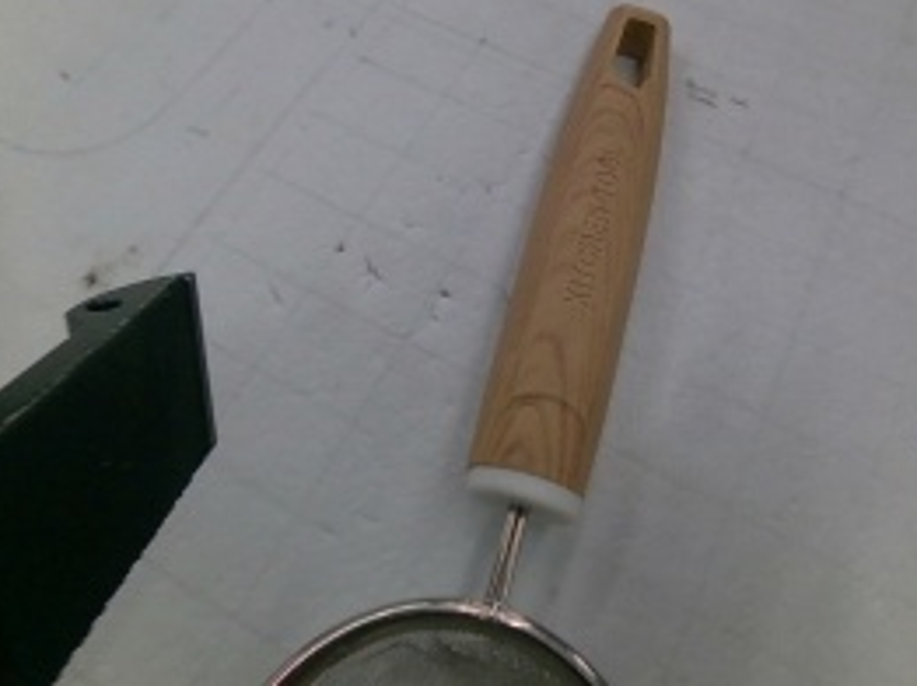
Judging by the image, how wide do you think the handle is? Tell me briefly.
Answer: That'd be about 22 millimeters.
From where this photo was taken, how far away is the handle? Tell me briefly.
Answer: It's 134 millimeters away.
